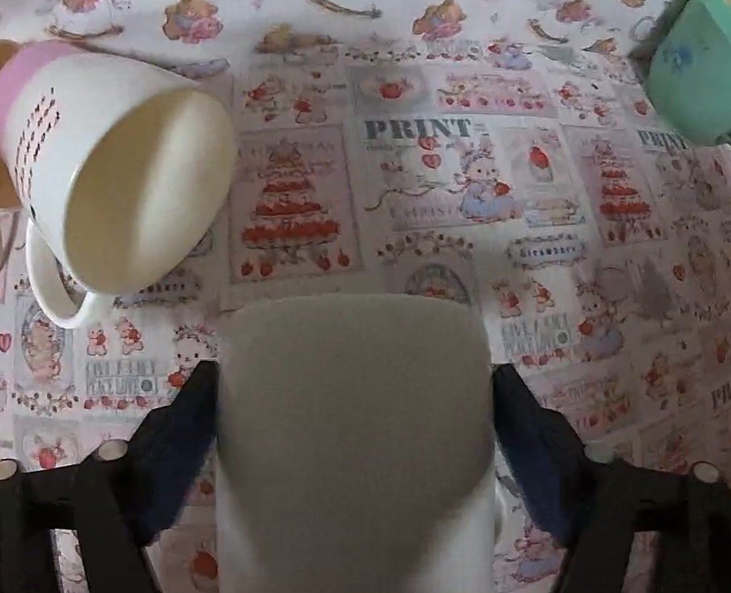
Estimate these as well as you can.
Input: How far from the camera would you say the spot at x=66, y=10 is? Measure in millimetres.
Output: 117mm
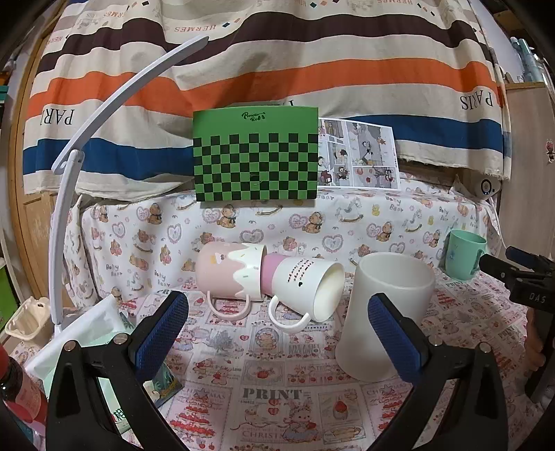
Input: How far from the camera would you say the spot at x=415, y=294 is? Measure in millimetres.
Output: 129mm
